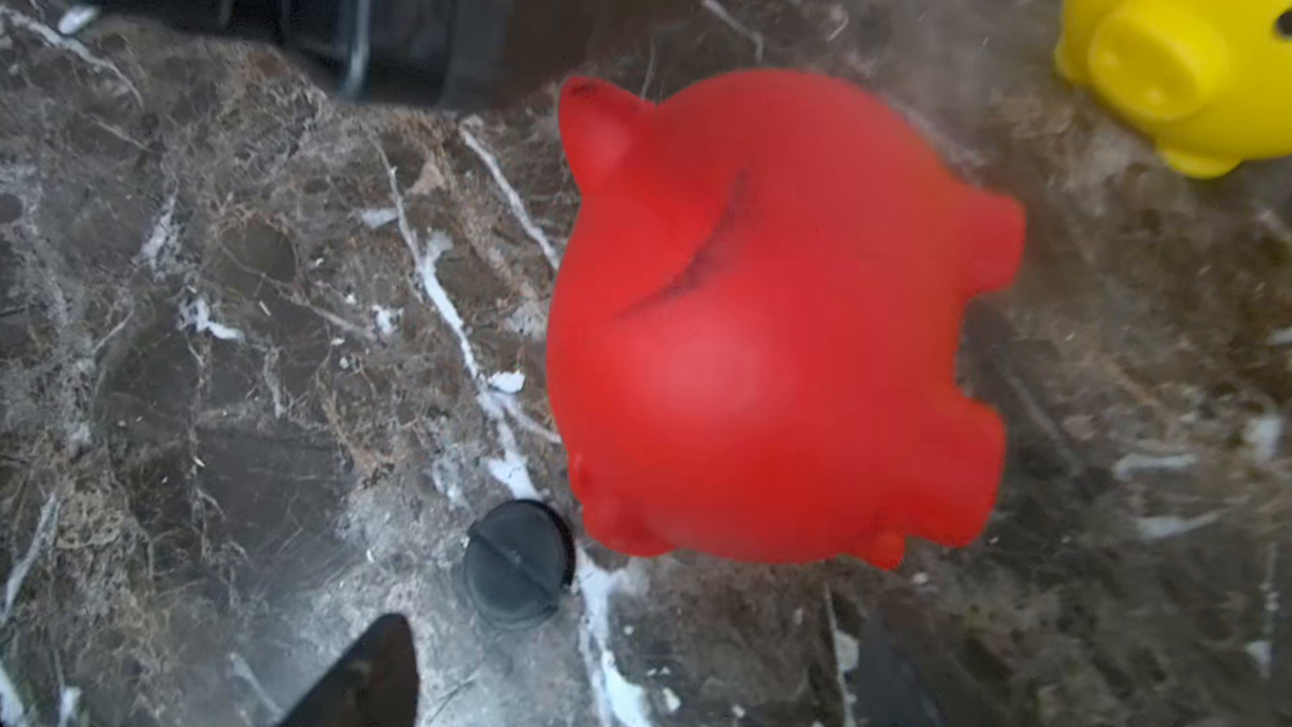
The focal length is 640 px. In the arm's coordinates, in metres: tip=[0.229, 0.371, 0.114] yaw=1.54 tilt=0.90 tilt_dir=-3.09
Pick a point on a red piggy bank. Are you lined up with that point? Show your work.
Red piggy bank: at (780, 248)
Going straight down, the gripper lands at: (679, 620)
Offset right in the picture ≈ 0.025 m
Offset up in the picture ≈ 0.063 m
Picture right, in the arm's axes = (cos(yaw), sin(yaw)) = (cos(1.54), sin(1.54)) = (0.031, 1.000)
Picture up, in the arm's axes = (-sin(yaw), cos(yaw)) = (-1.000, 0.031)
Move = offset right * picture right + offset up * picture up = 0.025 * (0.031, 1.000) + 0.063 * (-1.000, 0.031) = (-0.062, 0.027) m
New position = tip + move = (0.229, 0.371) + (-0.062, 0.027) = (0.167, 0.398) m
Length of the move = sqrt((-0.062)^2 + 0.027^2) = 0.068 m
Lined up (within 0.02 m)? 0.068 >= 0.02, so no
